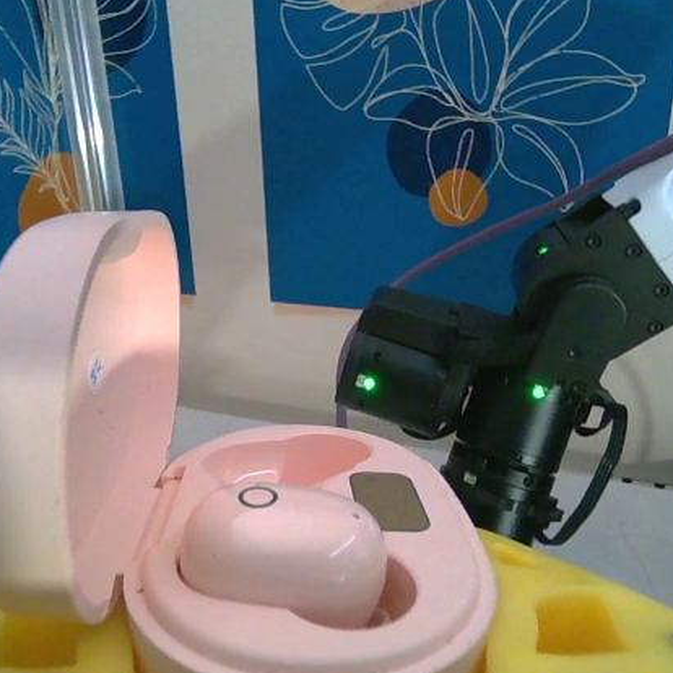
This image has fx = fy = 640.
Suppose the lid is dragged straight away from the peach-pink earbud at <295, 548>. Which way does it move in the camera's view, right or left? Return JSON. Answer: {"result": "left"}
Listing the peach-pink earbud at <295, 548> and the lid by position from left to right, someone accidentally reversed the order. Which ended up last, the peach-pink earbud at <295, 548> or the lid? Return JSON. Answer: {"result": "the lid"}
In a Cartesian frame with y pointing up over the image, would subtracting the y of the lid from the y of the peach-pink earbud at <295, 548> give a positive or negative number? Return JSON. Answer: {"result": "negative"}
